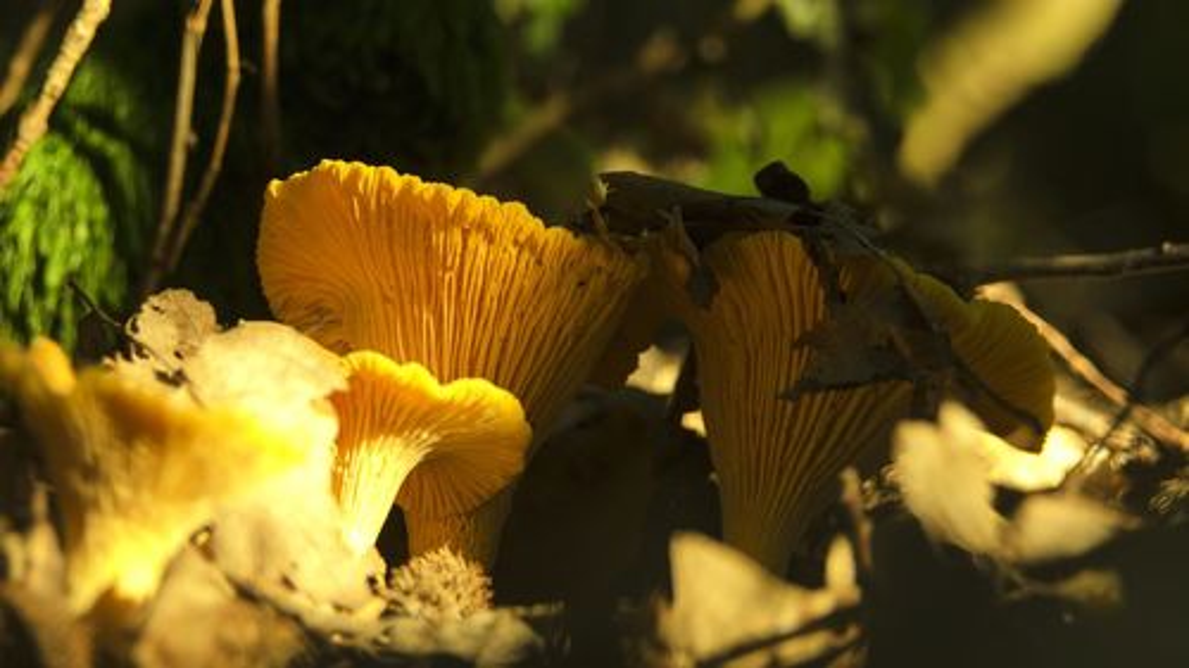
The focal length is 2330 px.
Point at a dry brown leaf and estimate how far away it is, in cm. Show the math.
Pixel: (969, 495)
Endpoints: (895, 448), (1097, 545)
Span in pixels = √((1097 - 895)² + (545 - 448)²) = 224 px
Actual span ≈ 3.2 cm
Distance from the camera = focal length × actual span / span in pixels = 2330 × 3.2 / 224 = 33.3 cm
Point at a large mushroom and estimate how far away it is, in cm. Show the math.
Pixel: (443, 281)
Endpoints: (262, 219), (605, 338)
Span in pixels = √((605 - 262)² + (338 - 219)²) = 363 px
Actual span ≈ 5.4 cm
Distance from the camera = focal length × actual span / span in pixels = 2330 × 5.4 / 363 = 34.7 cm
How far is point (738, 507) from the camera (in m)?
0.351
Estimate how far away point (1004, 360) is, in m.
0.346
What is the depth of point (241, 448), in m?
0.298
